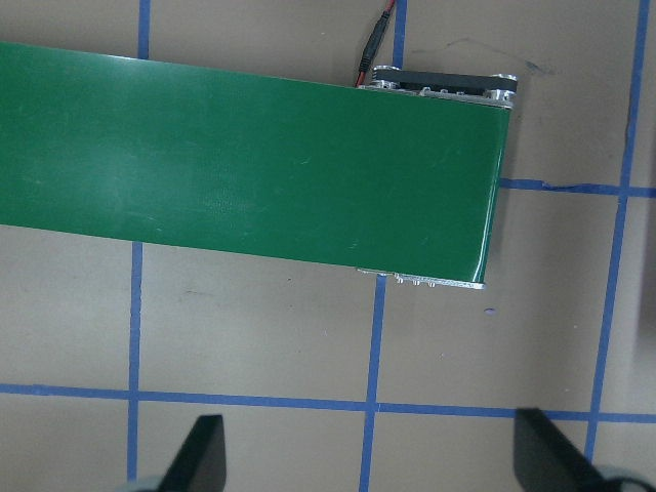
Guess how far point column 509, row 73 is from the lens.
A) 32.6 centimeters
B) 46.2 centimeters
B
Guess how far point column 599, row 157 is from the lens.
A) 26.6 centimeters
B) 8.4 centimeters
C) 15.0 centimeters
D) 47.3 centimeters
D
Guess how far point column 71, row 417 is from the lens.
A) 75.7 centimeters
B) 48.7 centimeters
B
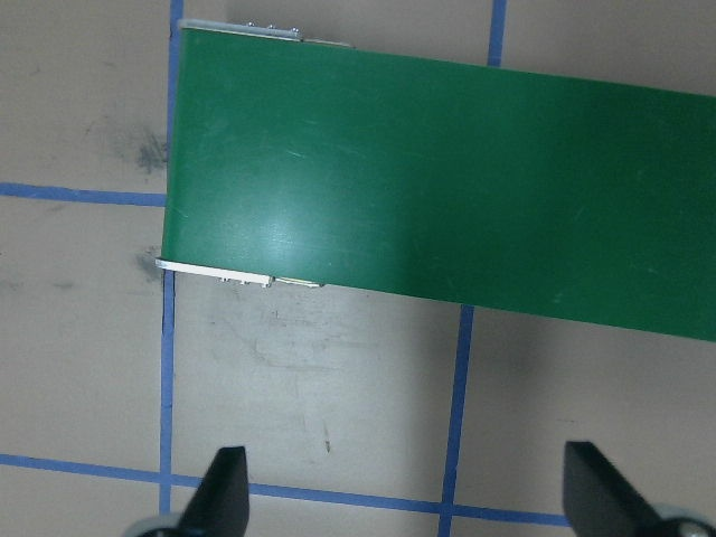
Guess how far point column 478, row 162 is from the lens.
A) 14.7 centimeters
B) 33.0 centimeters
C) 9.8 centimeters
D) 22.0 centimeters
B
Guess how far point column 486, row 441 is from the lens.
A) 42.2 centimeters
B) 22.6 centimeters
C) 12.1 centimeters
A
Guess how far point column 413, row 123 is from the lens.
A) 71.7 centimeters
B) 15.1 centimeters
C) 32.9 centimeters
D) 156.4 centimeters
C
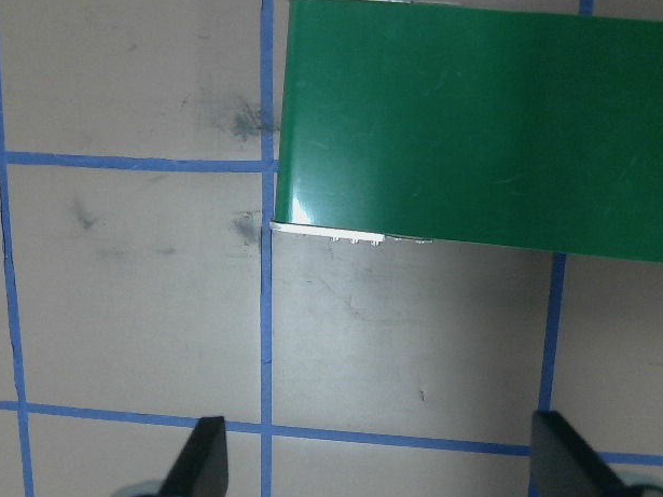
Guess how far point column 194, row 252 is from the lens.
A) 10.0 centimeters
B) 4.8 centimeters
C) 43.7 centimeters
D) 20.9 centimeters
C
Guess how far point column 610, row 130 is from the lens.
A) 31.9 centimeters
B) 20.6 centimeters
A
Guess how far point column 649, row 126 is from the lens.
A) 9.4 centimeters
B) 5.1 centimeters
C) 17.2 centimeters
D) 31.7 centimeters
D
